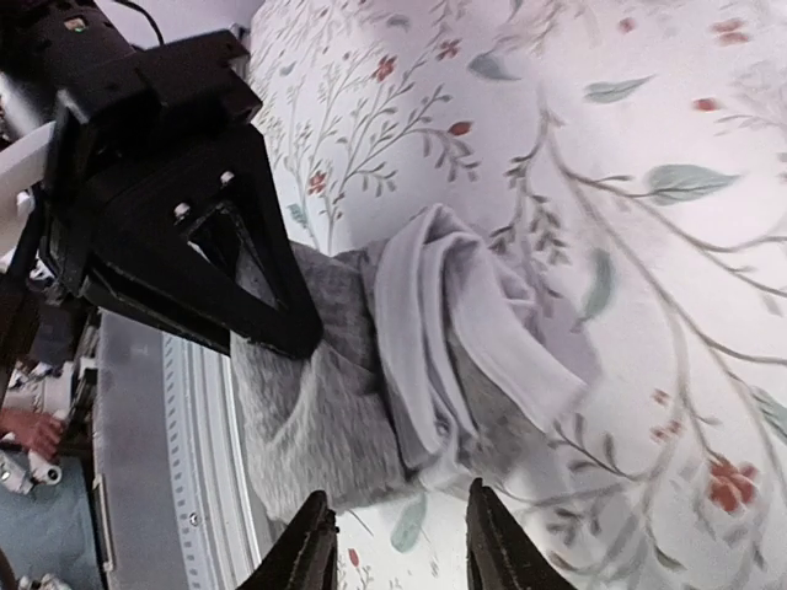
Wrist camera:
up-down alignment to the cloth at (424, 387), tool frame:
0.9 cm up
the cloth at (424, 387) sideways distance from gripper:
0.8 cm to the right
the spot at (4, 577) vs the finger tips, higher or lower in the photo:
lower
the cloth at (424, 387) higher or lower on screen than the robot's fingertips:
higher
